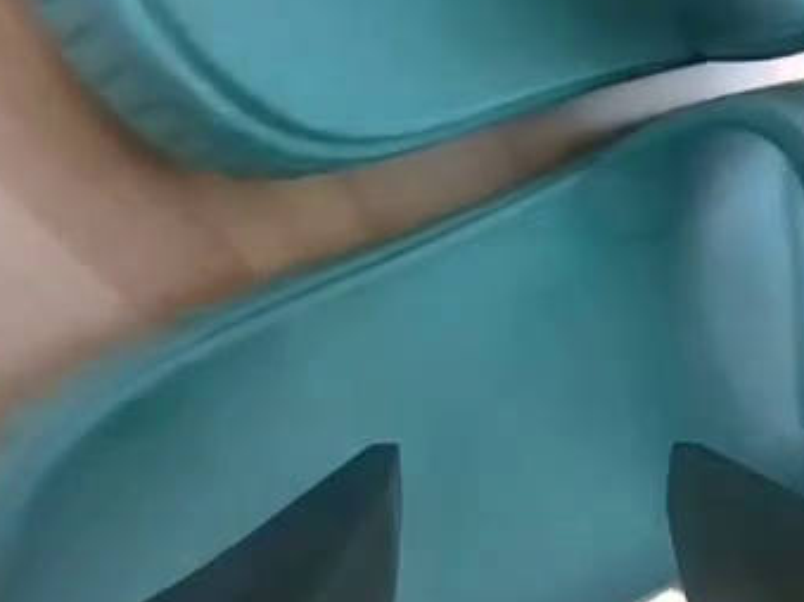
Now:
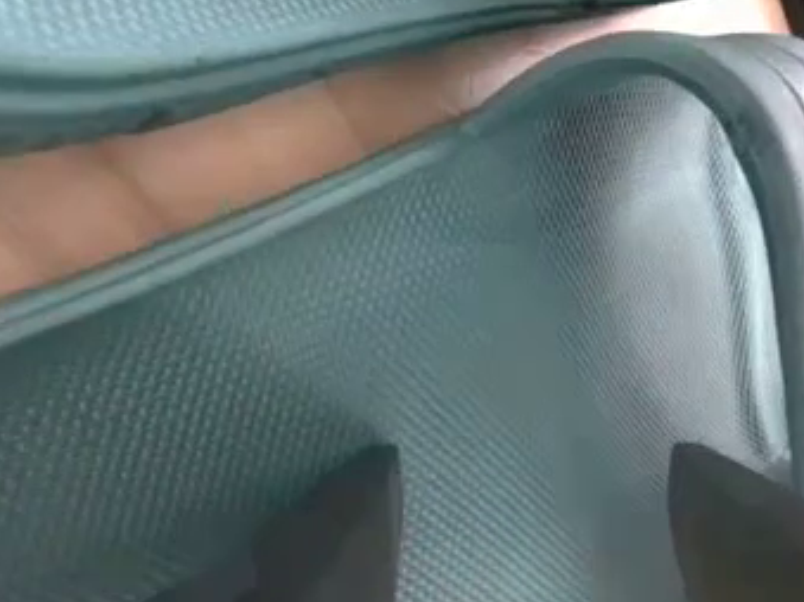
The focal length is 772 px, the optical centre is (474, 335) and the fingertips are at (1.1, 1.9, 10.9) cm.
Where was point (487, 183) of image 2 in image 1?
[614, 202]
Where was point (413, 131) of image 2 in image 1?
[557, 161]
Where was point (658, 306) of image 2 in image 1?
[735, 304]
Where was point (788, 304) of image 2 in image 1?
out of view
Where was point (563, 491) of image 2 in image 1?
[641, 448]
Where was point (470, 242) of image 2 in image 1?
[598, 246]
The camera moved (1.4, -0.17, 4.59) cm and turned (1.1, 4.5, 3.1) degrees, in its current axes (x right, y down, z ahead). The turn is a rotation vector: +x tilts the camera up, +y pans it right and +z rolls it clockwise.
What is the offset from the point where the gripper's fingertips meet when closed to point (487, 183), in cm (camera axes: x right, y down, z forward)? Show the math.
In image 1: (614, 202)
Lens distortion: small
Corrected for the turn = (614, 202) rotated by (-1.1, -4.5, -3.1) degrees = (545, 213)
Shift in x = 545 - 487 = 58 px
Pixels from centre = 545 - 474 = 71 px
Depth = (focal length × move right - pixels from centre × move ahead) / shift = (772 × 1.4 - 71 × 4.59) / 58 = (1080.8 - 325.89) / 58 = 754.91 / 58 = 13.0 cm
Right of the camera = (x - centre x) × depth / focal length = (487 - 474) × 13.0 / 772 = 0.2 cm
Down from the camera = (y - centre y) × depth / focal length = (183 - 335) × 13.0 / 772 = -2.6 cm
From the fingertips = (right, down, depth) - fingertips = (0.2, -2.6, 13.0) - (1.1, 1.9, 10.9) = (-0.9, -4.5, 2.1) cm
If I closed now, would that point be between the fingertips? no
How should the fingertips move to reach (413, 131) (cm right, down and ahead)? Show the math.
In image 1: (557, 161)
Lens distortion: small
Corrected for the turn = (557, 161) rotated by (-1.1, -4.5, -3.1) degrees = (487, 175)
Shift in x = 487 - 413 = 74 px
Pixels from centre = 487 - 474 = 13 px
Depth = (focal length × move right - pixels from centre × move ahead) / shift = (772 × 1.4 - 13 × 4.59) / 74 = (1080.8 - 59.67) / 74 = 1021.13 / 74 = 13.8 cm
Right of the camera = (x - centre x) × depth / focal length = (413 - 474) × 13.8 / 772 = -1.1 cm
Down from the camera = (y - centre y) × depth / focal length = (131 - 335) × 13.8 / 772 = -3.6 cm
From the fingertips = (right, down, depth) - fingertips = (-1.1, -3.6, 13.8) - (1.1, 1.9, 10.9) = (-2.2, -5.5, 2.9) cm
If I closed now, would that point be between the fingertips? no
